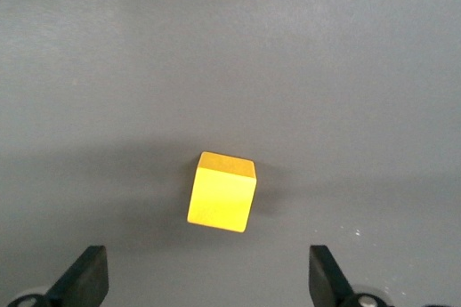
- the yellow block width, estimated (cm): 5
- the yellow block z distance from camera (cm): 28
